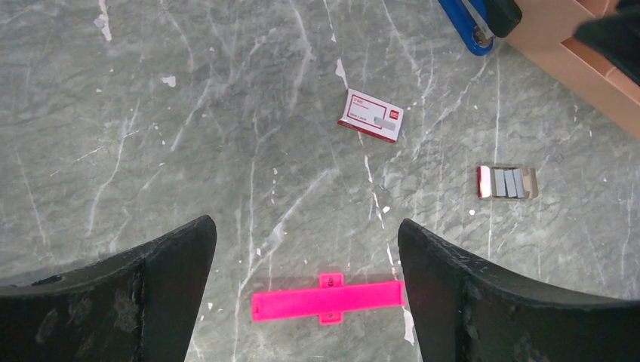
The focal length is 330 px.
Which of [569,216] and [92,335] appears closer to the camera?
[92,335]

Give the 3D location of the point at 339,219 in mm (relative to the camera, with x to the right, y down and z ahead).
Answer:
(21, 39, 348)

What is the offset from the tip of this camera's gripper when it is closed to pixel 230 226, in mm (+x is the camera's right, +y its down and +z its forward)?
(-81, 25, 171)

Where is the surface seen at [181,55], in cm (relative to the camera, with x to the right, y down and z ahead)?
(-13.7, -12.8, 32.3)

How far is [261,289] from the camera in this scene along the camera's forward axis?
1.057 feet

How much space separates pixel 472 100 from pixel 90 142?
0.421 m

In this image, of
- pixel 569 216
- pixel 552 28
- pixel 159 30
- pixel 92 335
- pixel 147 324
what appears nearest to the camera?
pixel 92 335

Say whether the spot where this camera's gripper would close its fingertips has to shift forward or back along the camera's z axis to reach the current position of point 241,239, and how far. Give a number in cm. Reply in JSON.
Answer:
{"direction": "forward", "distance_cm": 17.3}

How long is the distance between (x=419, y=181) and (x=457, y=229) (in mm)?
74

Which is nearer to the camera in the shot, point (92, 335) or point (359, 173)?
point (92, 335)

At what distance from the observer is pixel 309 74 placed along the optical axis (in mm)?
354

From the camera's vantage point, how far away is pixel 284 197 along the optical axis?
33.5 cm

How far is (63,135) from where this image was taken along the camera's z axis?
0.292 m

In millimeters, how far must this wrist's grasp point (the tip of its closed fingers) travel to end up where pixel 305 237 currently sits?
192

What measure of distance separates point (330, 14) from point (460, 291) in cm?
35.9

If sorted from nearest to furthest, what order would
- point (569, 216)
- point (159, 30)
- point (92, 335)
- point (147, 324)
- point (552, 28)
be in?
point (92, 335) < point (147, 324) < point (159, 30) < point (552, 28) < point (569, 216)

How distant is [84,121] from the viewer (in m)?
0.297

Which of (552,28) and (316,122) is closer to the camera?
(316,122)

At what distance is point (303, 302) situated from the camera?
1.015 ft

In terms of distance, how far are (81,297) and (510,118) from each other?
469 millimetres

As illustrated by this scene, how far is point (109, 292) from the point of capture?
0.243 feet

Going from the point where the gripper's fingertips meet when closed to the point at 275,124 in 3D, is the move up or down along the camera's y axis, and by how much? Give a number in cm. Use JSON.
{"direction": "up", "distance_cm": 7.9}

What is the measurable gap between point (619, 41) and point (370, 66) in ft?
0.700

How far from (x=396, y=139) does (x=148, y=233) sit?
26.9cm

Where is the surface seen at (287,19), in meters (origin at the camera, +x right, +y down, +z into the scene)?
(-0.034, -0.179, 0.354)

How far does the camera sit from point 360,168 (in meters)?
0.359

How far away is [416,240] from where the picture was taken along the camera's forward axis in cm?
12.0
